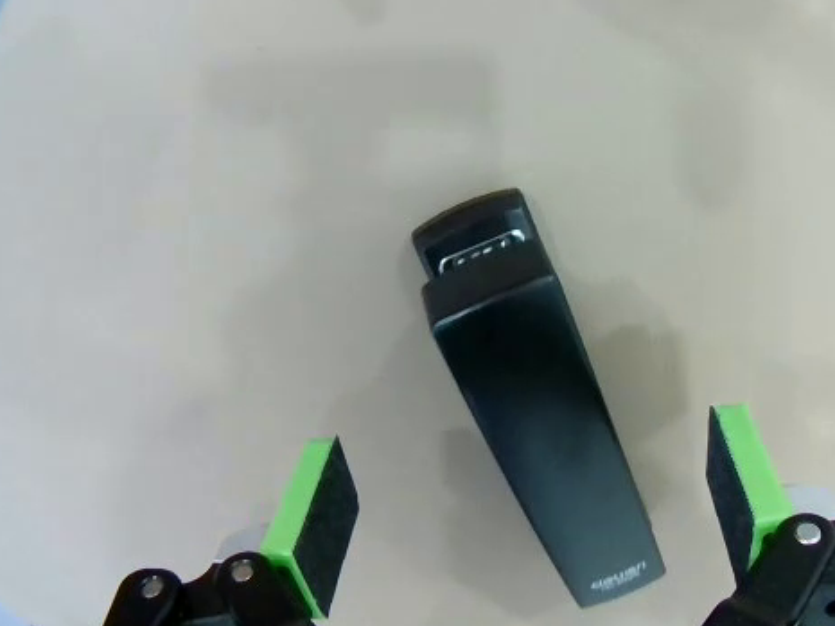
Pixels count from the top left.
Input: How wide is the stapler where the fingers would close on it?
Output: 1.0 inches
